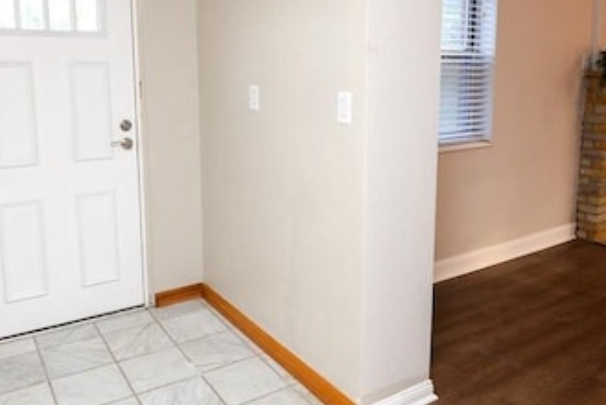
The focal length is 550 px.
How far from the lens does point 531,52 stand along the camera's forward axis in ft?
12.6

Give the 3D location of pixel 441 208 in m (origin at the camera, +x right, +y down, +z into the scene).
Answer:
(0.89, 0.03, 3.63)

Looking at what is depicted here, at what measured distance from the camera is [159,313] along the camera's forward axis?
10.6 feet

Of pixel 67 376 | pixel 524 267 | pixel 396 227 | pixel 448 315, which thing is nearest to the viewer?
pixel 396 227

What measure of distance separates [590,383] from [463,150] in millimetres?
1555

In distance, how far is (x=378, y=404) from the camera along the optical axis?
91.5 inches

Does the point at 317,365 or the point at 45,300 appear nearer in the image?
the point at 317,365

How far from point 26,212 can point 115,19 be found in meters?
1.11

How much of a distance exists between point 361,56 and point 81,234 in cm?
189

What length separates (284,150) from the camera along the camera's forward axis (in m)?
2.51

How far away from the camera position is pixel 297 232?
2515 millimetres

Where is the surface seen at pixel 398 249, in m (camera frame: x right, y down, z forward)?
(0.38, 0.18, 2.24)

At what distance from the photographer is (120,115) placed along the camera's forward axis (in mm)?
2968

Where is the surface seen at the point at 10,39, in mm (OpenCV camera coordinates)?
(-1433, -800, 2605)

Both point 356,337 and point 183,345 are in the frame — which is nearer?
point 356,337

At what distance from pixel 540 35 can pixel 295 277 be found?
2647mm

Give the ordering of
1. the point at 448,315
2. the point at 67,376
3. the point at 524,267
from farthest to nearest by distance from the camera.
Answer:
the point at 524,267
the point at 448,315
the point at 67,376

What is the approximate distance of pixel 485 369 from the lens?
2.73 meters

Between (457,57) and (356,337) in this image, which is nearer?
(356,337)

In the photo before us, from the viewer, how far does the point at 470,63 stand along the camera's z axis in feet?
11.8

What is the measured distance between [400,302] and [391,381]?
1.09 ft

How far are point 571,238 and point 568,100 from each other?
3.72 feet

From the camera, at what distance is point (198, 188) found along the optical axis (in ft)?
10.9
